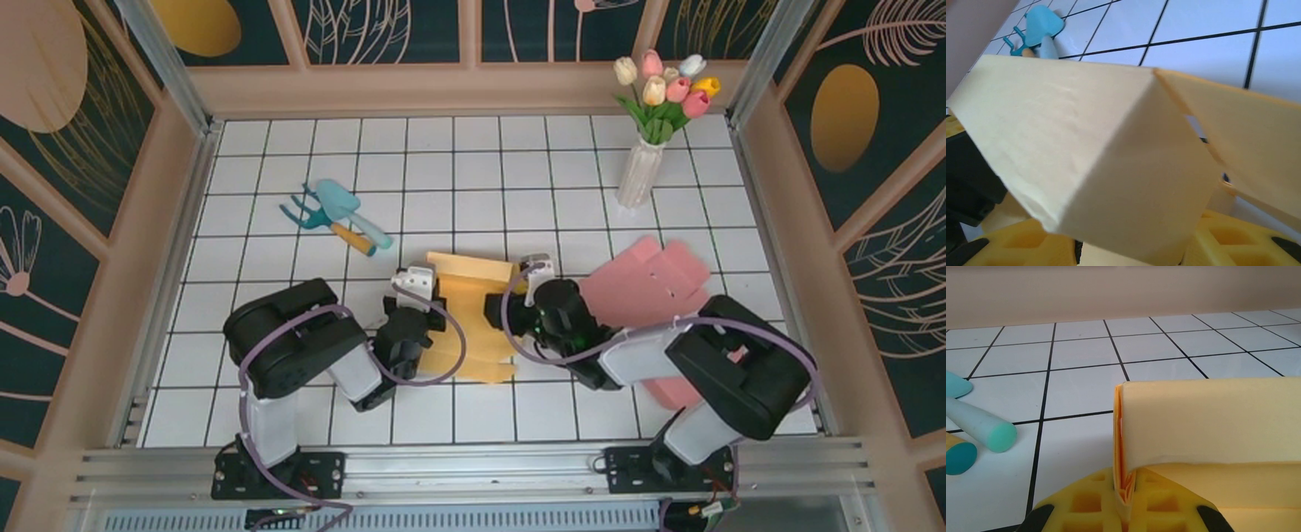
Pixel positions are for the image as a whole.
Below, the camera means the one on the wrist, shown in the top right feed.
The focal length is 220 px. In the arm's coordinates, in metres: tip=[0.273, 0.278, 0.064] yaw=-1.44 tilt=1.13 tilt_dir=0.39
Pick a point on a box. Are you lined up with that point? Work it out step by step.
Box: pixel (1112, 155)
Going straight down, the gripper lands at: (1128, 216)
Gap right in the image ~ 0.022 m (measured parallel to the ground, though from here the point appears left of the landing spot)
Gap up in the image ~ 0.000 m
Image right, in the arm's axes = (cos(yaw), sin(yaw)) = (cos(-1.44), sin(-1.44)) = (0.130, -0.991)
Image up, in the arm's axes = (-sin(yaw), cos(yaw)) = (0.991, 0.130)
Move = gap right * image right + gap up * image up = 0.022 * (0.130, -0.991) + 0.000 * (0.991, 0.130) = (0.003, -0.022) m
Goal = tip + move = (0.273, 0.278) + (0.003, -0.022) = (0.276, 0.256) m
Distance to move = sqrt(0.003**2 + (-0.022)**2) = 0.022 m
Lined up (within 0.02 m)? 0.022 >= 0.02, so no
